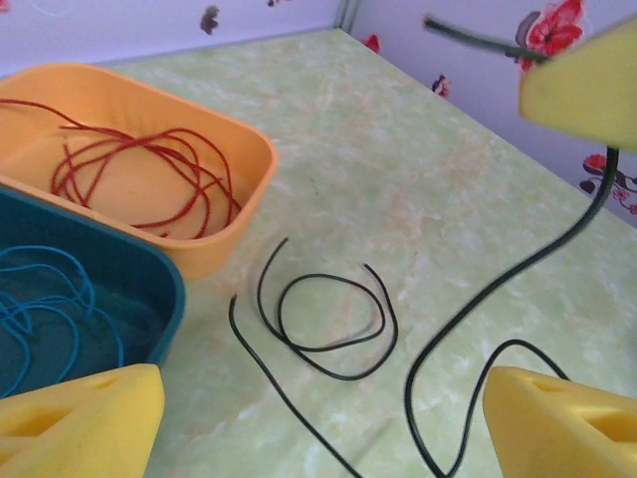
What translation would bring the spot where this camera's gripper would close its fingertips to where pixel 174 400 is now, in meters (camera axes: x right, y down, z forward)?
(-0.100, 0.081, 0.171)

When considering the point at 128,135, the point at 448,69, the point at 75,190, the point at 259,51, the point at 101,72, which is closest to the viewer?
the point at 75,190

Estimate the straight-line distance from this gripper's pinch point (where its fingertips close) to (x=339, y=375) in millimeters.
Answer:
223

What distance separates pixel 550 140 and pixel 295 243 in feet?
1.68

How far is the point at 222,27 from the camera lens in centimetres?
61.9

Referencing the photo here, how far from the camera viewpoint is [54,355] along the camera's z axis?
0.26m

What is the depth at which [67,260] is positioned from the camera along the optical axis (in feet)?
0.95

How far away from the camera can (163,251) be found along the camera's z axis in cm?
27.5

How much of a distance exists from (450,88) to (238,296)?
600mm

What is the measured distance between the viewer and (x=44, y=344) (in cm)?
26.5

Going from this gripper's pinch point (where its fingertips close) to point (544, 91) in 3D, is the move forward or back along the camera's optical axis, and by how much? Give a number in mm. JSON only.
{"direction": "forward", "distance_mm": 23}

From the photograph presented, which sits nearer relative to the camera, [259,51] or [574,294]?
[574,294]

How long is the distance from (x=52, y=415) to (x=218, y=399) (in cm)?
22.0

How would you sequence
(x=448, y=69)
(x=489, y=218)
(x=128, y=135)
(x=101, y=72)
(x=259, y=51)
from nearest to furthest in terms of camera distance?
(x=101, y=72) < (x=128, y=135) < (x=489, y=218) < (x=259, y=51) < (x=448, y=69)

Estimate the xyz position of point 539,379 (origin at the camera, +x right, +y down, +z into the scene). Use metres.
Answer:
(0.046, 0.029, 0.080)

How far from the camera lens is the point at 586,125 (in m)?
0.11

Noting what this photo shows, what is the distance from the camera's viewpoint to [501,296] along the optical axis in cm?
40.4

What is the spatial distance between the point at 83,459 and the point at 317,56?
2.240ft

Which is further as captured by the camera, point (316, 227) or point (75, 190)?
point (316, 227)

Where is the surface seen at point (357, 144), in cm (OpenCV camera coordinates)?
(5.2, -12.4, 51.6)

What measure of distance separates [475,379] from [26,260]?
1.229 ft

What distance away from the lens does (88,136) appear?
394 mm

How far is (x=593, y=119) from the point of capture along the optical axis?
0.11 metres

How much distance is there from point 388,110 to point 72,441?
600 mm

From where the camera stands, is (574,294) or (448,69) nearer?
(574,294)

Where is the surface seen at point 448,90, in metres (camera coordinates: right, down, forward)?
(0.243, -0.277, 0.727)

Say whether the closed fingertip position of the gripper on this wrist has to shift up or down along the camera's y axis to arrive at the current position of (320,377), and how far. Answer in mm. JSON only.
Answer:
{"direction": "down", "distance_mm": 78}
